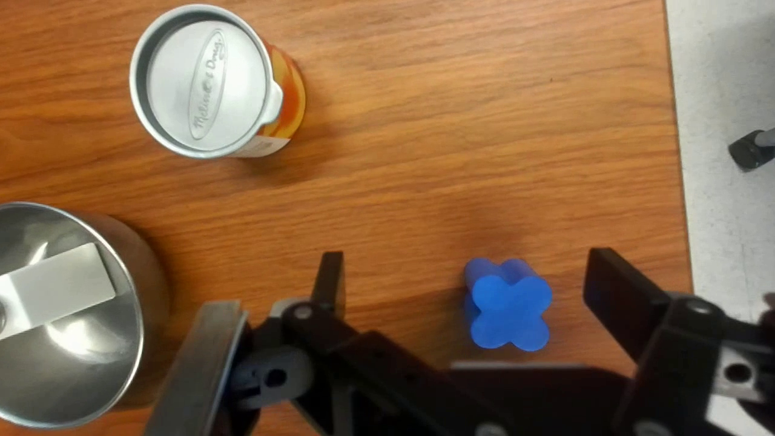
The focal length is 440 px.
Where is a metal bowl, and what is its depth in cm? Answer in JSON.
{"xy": [149, 290], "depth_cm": 22.9}
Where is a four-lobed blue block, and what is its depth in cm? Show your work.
Pixel: (510, 312)
Edges: (466, 303), (549, 306)
Size in the image = √((549 − 466)² + (306 − 303)²) = 83 px
True size ≈ 4.0 cm
Depth = focal length × true size ÷ size in the image = 440 × 4.0 ÷ 83 = 21.2 cm
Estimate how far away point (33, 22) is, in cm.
25.4
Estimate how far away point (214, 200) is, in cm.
25.9
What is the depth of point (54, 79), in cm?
25.8
